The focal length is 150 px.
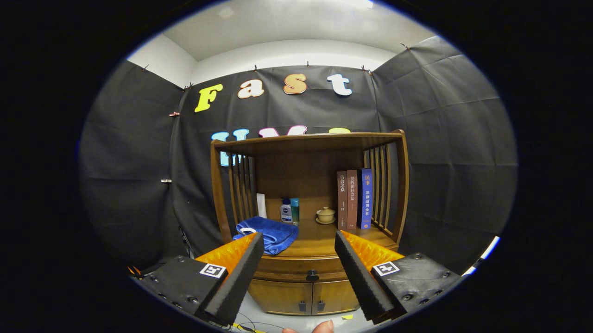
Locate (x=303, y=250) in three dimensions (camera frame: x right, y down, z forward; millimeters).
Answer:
(10, 277, 410)

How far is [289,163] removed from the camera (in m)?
0.714

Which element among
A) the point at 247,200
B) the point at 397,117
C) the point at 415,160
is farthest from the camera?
the point at 397,117

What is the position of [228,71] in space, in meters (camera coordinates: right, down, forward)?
(-0.757, -1.233, 1.115)

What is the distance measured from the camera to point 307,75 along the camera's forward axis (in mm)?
1102

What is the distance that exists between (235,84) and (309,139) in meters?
1.266

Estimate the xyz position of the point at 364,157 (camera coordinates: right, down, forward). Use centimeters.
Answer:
(30.7, -8.3, 67.7)

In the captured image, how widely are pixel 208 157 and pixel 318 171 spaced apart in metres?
0.881

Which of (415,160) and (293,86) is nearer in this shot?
(415,160)

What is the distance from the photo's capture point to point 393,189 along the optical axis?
0.876m

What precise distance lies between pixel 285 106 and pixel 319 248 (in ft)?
3.645

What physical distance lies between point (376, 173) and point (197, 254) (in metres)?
1.628

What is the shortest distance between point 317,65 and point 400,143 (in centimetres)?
133.7

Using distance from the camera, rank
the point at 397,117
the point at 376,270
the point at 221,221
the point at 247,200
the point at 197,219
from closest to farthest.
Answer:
the point at 376,270
the point at 221,221
the point at 247,200
the point at 397,117
the point at 197,219

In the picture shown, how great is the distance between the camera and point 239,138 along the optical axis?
105.7 centimetres

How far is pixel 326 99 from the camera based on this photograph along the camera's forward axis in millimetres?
1084

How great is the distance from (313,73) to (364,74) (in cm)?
51.1

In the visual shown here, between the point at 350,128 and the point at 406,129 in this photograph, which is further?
the point at 350,128

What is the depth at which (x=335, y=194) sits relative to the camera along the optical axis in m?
0.697

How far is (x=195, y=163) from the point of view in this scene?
1.025 metres

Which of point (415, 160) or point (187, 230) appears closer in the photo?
point (415, 160)

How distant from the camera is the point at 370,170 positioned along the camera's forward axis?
1.679 ft

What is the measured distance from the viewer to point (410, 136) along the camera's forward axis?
2.670 ft
